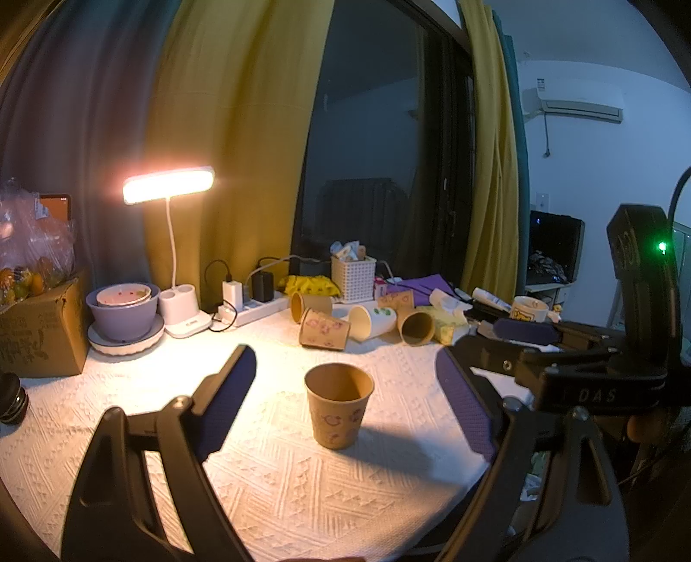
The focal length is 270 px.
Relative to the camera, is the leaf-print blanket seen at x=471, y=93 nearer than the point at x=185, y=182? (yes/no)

I can't tell, because I don't see any leaf-print blanket.

How far back from the point at x=209, y=200 is the point at x=413, y=239 along the optical axis? Roughly is fine. Use a full sentence.

The point at x=413, y=239 sits deeper in the scene than the point at x=209, y=200, by 80 centimetres.

The brown paper cup seen at x=338, y=406 — depth? Roughly is fine. Use a full sentence.

The z-distance from the camera to the brown paper cup seen at x=338, y=406 is 23 centimetres.

Find a white textured cloth. Give the pixel, then the depth in centimetres.

x=302, y=484, 20 centimetres

